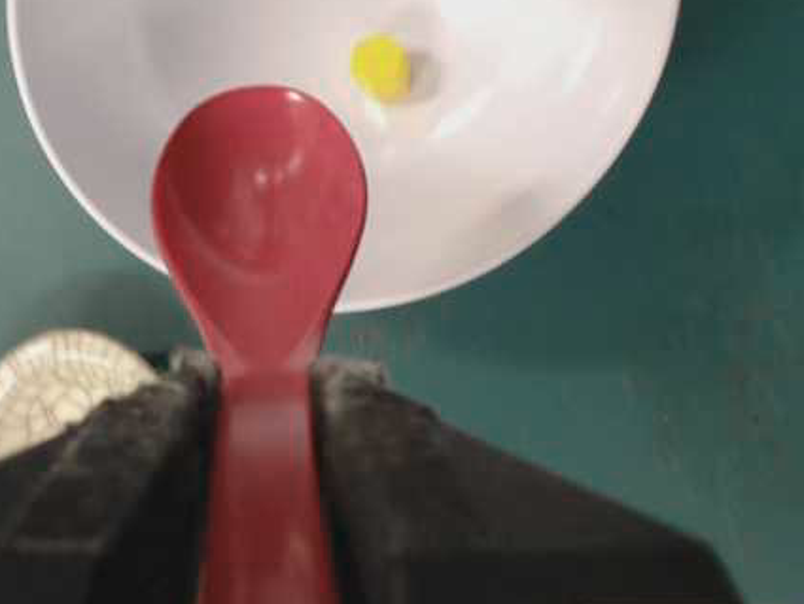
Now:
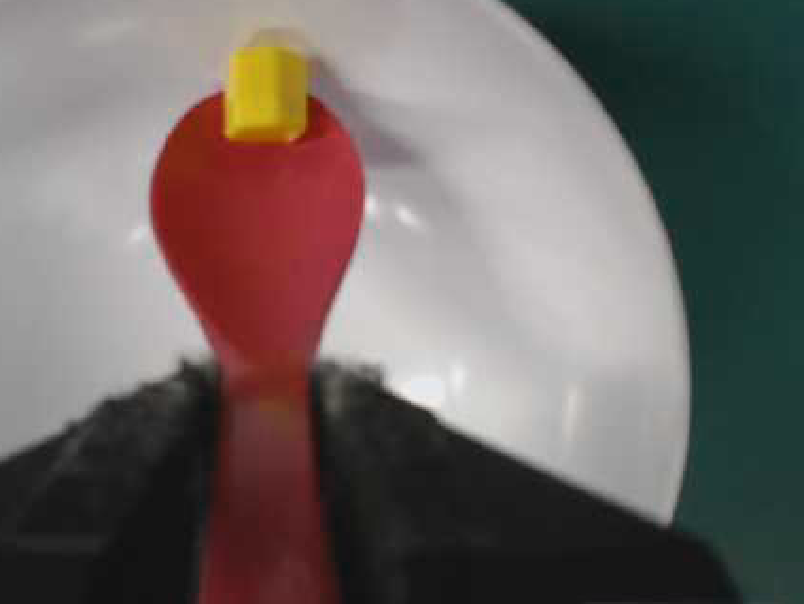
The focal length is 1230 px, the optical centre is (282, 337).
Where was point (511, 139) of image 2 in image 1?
out of view
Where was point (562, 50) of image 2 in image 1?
out of view
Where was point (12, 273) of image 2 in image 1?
out of view
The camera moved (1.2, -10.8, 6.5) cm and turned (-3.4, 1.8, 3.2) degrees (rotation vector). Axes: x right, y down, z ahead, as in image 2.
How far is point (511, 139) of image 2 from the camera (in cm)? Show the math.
Same point in image 1: out of view, so can't triangulate
Depth by eye ~ 21.0 cm
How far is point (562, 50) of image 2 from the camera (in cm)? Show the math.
Same point in image 1: out of view, so can't triangulate
Depth by eye ~ 25.2 cm
